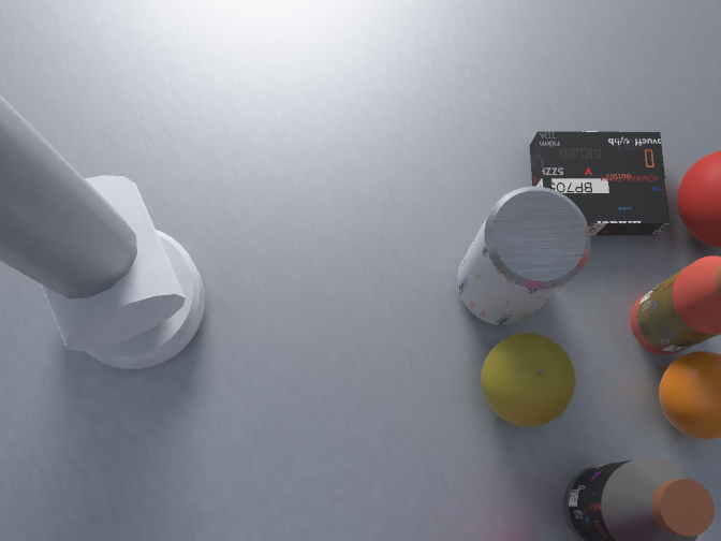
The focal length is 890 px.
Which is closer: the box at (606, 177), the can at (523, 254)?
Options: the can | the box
the can
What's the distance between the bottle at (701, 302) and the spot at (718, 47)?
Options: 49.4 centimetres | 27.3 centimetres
27.3 centimetres
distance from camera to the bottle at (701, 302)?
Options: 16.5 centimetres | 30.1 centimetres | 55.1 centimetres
55.1 centimetres
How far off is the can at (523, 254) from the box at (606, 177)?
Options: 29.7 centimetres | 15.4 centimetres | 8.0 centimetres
15.4 centimetres
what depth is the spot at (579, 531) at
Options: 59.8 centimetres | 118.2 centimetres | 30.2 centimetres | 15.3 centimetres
59.8 centimetres
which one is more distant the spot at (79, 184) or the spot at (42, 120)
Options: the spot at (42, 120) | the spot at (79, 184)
the spot at (42, 120)
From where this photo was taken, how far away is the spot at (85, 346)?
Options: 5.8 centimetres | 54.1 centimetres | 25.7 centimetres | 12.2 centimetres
54.1 centimetres
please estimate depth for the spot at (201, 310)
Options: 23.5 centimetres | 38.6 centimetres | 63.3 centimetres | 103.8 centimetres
63.3 centimetres
